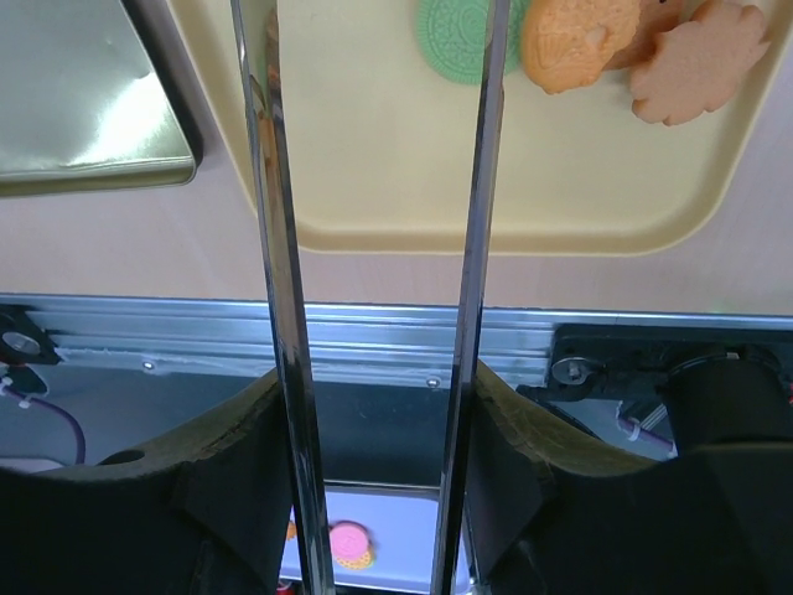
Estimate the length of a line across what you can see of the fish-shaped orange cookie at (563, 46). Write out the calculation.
Physical span ≈ 3.5 cm
Opposite edges: (522, 46), (626, 46)
Span in pixels = 626 − 522 = 104 px
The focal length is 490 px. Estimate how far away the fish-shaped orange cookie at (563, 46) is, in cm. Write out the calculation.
Distance = focal length × physical span ÷ span in pixels = 490 × 3.5 ÷ 104 = 16.5 cm
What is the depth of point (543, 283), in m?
0.282
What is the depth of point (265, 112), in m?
0.093
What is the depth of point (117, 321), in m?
0.374
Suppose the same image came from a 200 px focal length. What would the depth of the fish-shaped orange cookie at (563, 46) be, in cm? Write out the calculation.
Distance = focal length × physical span ÷ span in pixels = 200 × 3.5 ÷ 104 = 6.7 cm
